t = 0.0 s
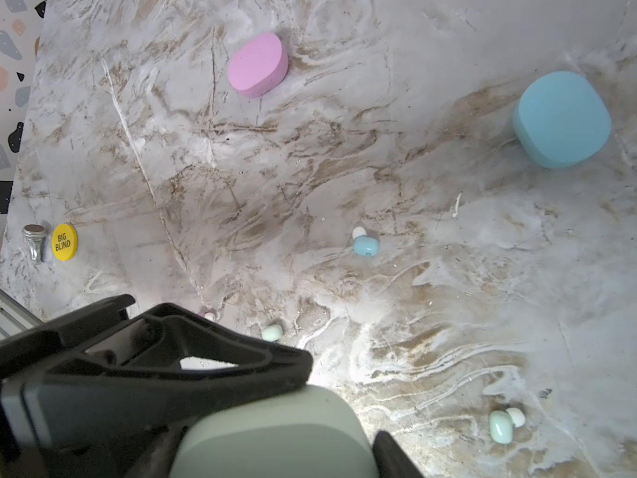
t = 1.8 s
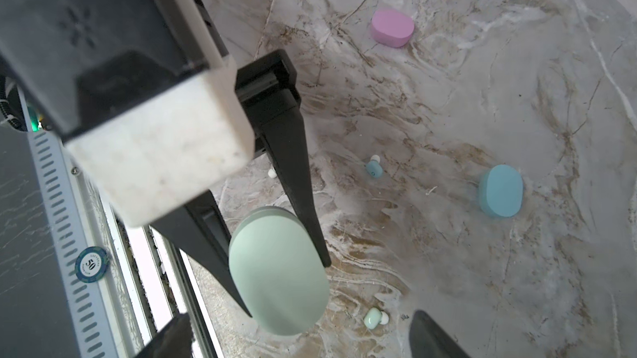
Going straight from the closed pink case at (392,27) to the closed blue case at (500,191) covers 241 millimetres.
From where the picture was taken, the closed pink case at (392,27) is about 382 millimetres away.
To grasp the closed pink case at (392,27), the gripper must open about 59 millimetres.
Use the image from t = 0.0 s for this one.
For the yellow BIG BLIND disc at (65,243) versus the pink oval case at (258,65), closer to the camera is the pink oval case.
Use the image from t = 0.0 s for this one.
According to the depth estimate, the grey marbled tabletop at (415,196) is 266 millimetres from the camera.
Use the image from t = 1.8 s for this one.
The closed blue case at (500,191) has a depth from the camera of 323 millimetres.
